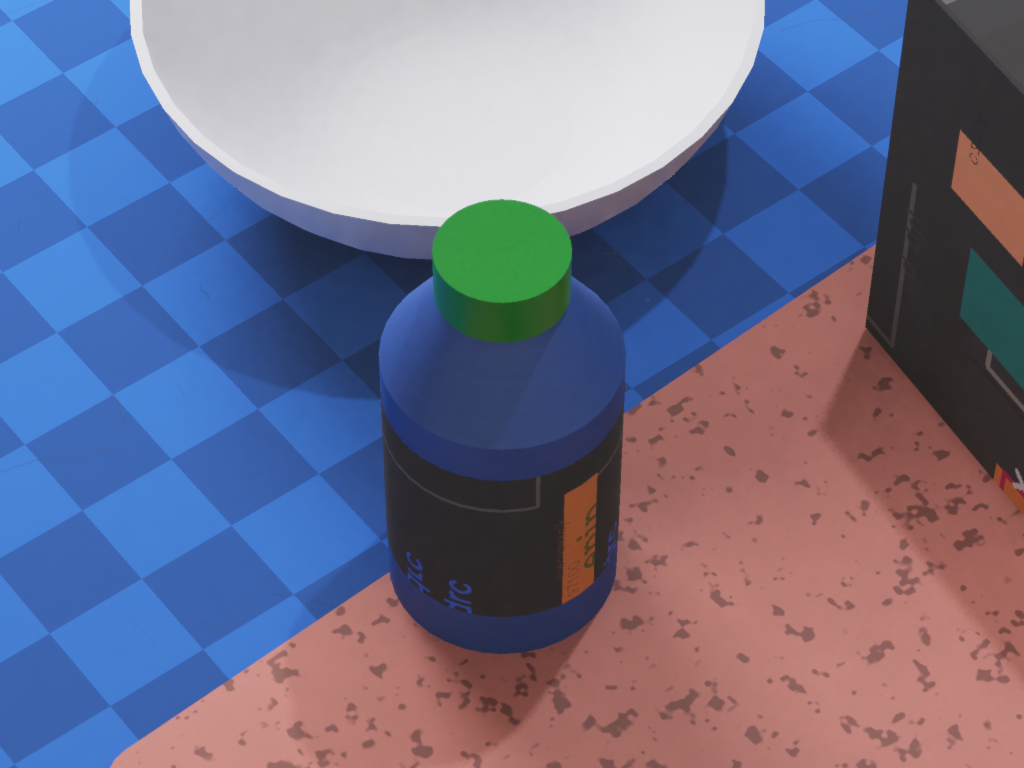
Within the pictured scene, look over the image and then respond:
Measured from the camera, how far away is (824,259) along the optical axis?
833mm

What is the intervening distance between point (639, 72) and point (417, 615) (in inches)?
7.24

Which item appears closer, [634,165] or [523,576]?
[523,576]

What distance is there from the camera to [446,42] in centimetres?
87.9

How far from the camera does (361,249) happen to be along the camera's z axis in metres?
0.805

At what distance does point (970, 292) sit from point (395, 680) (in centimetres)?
16.4

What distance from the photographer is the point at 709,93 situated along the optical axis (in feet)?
2.723

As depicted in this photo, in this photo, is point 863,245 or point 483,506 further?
point 863,245

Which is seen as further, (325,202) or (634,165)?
(634,165)

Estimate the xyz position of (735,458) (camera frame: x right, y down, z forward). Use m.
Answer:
(0.055, 0.018, 0.790)

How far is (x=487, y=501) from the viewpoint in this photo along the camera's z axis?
70.7 centimetres

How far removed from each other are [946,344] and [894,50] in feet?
0.436

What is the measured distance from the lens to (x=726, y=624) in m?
0.758

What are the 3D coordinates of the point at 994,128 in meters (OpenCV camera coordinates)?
(0.108, -0.057, 0.716)

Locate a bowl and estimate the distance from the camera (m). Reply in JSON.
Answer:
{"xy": [443, 103], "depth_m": 0.864}

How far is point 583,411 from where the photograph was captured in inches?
27.43

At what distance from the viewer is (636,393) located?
80.4 cm

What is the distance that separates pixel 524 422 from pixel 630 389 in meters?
0.117
